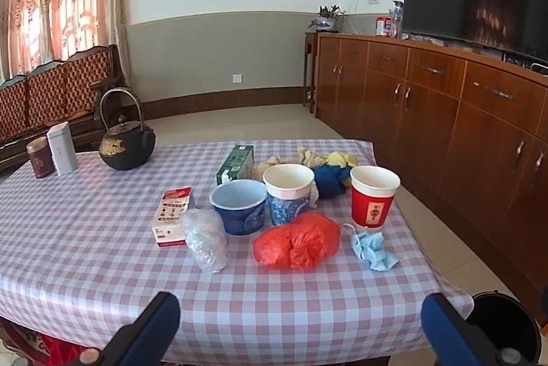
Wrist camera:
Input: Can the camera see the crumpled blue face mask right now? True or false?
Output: True.
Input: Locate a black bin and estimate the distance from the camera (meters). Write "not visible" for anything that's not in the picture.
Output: (506, 330), 0.566 meters
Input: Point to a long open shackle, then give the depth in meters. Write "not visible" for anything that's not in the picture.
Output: not visible
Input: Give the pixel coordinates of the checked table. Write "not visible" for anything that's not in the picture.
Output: (72, 258)
